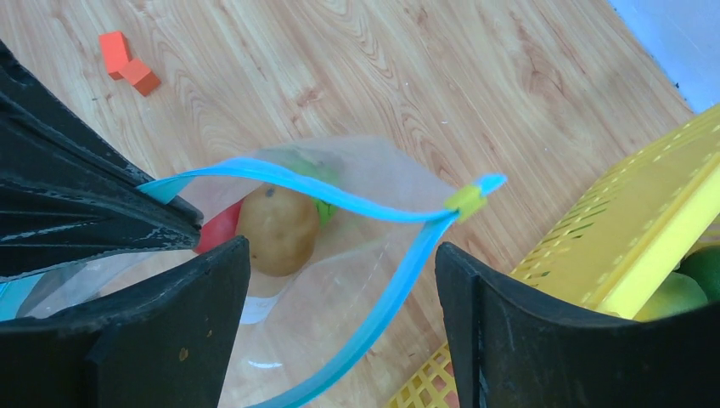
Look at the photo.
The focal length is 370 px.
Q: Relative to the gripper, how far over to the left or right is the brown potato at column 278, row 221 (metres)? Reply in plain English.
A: The horizontal offset in the image from the tool tip to the brown potato at column 278, row 221 is 0.053 m to the left.
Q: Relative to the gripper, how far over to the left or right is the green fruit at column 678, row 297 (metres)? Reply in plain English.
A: The horizontal offset in the image from the tool tip to the green fruit at column 678, row 297 is 0.269 m to the right.
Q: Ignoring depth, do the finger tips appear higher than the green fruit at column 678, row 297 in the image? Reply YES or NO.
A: YES.
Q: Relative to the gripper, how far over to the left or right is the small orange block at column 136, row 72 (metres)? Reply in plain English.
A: The horizontal offset in the image from the tool tip to the small orange block at column 136, row 72 is 0.231 m to the left.
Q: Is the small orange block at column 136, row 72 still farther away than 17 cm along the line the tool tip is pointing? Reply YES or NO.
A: YES
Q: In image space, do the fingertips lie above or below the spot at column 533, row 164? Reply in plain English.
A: In the image, the fingertips are below the spot at column 533, row 164.
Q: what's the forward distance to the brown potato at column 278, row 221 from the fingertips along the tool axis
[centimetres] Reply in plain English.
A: The along-axis distance from the fingertips to the brown potato at column 278, row 221 works out to 8.4 cm.
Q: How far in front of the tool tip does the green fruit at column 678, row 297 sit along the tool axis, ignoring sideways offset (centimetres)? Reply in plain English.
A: Along where the gripper points, the separation between its tips and the green fruit at column 678, row 297 is 4.8 cm.
